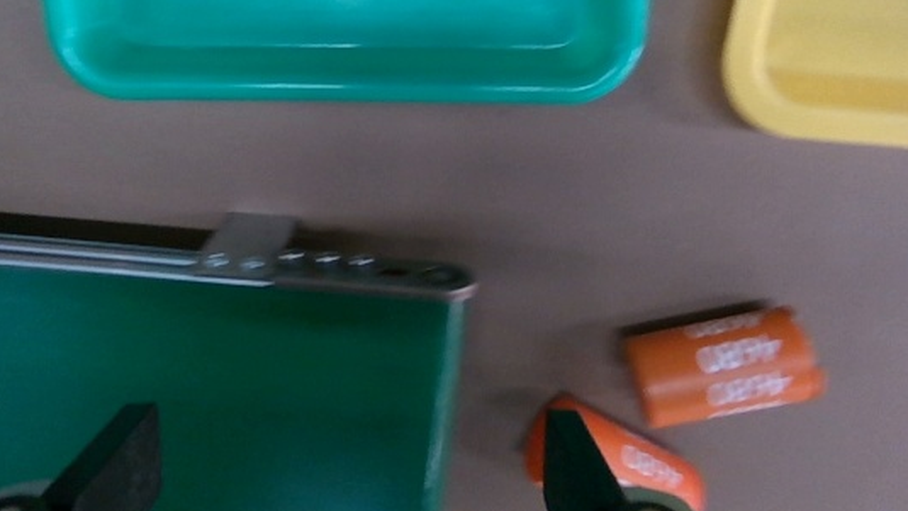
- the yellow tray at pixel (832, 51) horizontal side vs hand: right
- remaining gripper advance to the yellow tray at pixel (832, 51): 5.6 in
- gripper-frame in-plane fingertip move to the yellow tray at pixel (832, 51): right 8.1 in, then up 4.1 in
